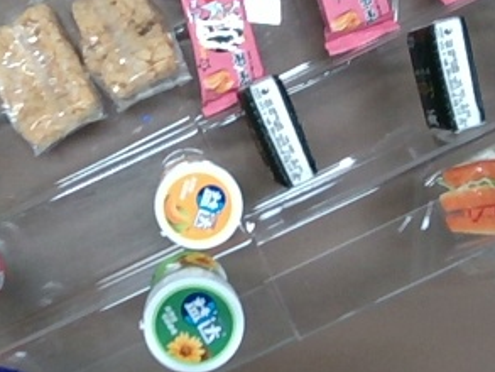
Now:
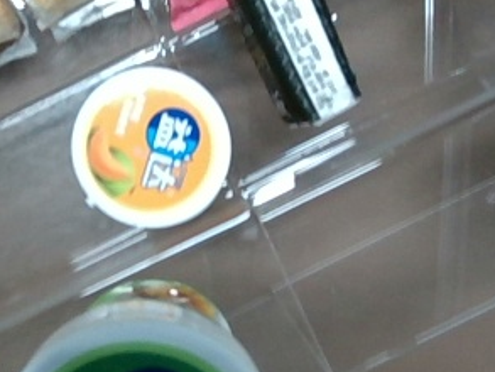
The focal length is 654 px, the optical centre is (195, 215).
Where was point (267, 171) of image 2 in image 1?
[263, 204]
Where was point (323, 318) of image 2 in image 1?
[299, 302]
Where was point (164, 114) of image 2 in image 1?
[206, 188]
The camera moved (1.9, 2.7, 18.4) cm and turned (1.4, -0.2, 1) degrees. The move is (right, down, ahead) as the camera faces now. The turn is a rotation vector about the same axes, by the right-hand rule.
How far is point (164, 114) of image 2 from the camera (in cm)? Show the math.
In image 1: (206, 188)
Lens distortion: small
Corrected for the turn = (206, 188) rotated by (-1.4, 0.2, -1) degrees = (208, 204)
Disparity in y = 204 - 114 = 90 px
Pixels from centre = 204 - 215 = -11 px
Depth = (focal length * move down - pixels from centre * move ahead) / disparity = (654 * 2.7 - (-11) * 18.4) / 90 = (1765.8 - (-202.4)) / 90 = 1968.2 / 90 = 21.9 cm
